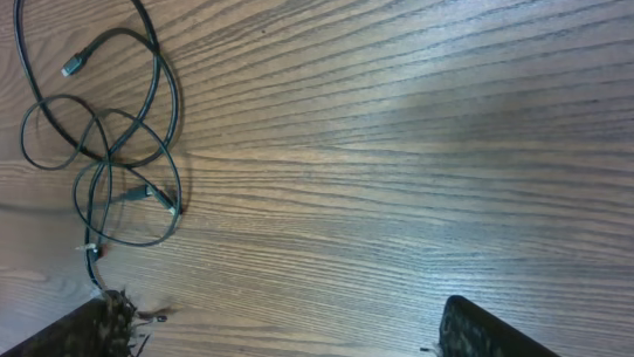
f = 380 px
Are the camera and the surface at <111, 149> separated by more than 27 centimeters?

Yes.

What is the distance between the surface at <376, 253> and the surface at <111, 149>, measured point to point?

26.8 centimeters.

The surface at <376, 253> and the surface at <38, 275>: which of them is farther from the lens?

The surface at <38, 275>.

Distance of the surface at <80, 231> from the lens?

42.4 centimeters.

